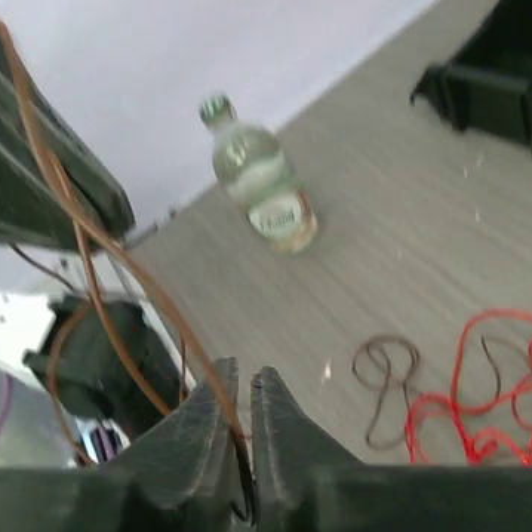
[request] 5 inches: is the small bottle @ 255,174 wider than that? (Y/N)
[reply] N
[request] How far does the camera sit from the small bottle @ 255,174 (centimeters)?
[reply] 50.3 centimeters
